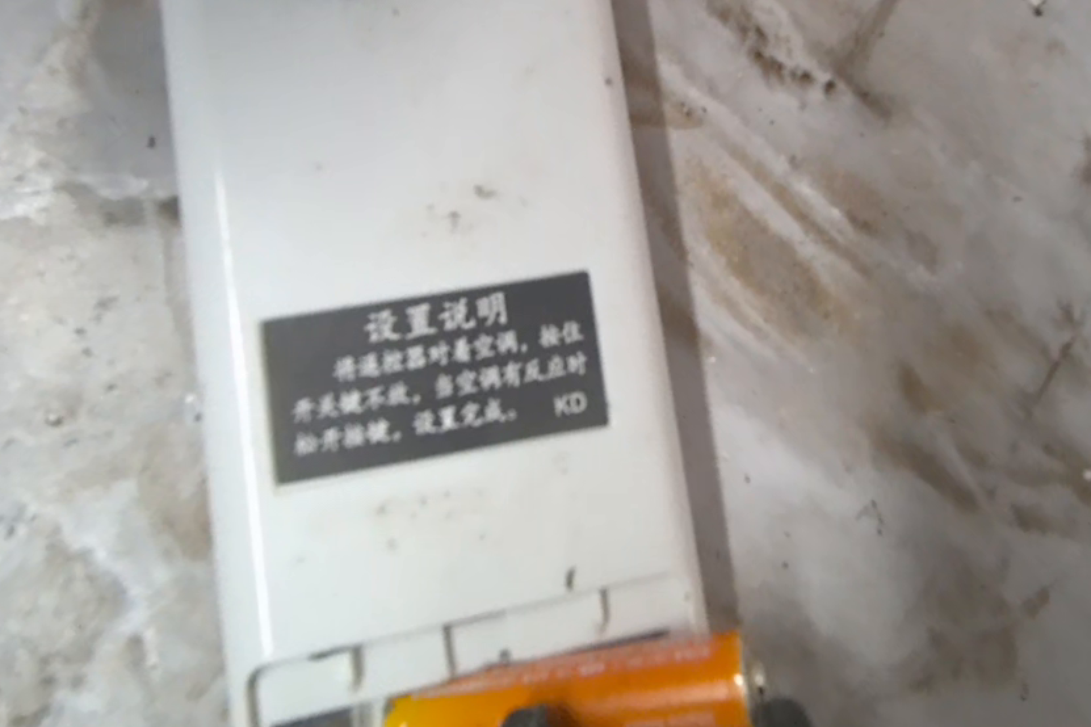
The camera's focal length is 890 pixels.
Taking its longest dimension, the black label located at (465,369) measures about 3.6 centimetres.
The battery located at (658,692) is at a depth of 9.2 centimetres.
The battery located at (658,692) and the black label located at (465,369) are 3.8 centimetres apart.
